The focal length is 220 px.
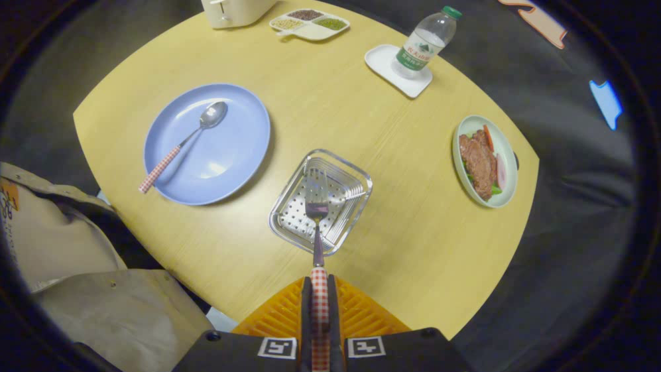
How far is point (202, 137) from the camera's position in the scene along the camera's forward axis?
29.7 cm

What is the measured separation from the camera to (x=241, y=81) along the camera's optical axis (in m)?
0.331

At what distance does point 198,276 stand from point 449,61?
32.23 inches

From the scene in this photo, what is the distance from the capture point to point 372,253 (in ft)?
1.031

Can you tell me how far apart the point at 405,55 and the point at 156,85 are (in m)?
0.515

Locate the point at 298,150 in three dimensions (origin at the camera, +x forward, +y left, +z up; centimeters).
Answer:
(32.5, 4.8, 6.2)

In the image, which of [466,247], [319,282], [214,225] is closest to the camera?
[319,282]

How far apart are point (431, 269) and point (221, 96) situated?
1.600 feet

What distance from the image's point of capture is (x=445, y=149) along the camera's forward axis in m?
0.360

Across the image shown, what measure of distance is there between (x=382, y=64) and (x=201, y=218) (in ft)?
1.537

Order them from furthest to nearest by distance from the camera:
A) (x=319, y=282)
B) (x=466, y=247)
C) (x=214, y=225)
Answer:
(x=466, y=247)
(x=214, y=225)
(x=319, y=282)

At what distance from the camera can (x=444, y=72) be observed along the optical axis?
40.3 centimetres

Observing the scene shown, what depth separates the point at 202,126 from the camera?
295 millimetres

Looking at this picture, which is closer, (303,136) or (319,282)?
(319,282)

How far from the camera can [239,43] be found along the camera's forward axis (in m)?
0.345

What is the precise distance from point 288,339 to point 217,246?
273mm

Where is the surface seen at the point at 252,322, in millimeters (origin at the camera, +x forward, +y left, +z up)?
(80, 37, -75)

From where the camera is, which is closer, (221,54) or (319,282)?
(319,282)

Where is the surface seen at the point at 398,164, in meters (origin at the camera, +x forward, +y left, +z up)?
(0.343, -0.111, 0.042)

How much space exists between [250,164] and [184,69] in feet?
1.053

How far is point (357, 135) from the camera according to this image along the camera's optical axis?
341 mm

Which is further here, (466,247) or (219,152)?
(466,247)

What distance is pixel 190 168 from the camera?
288 mm
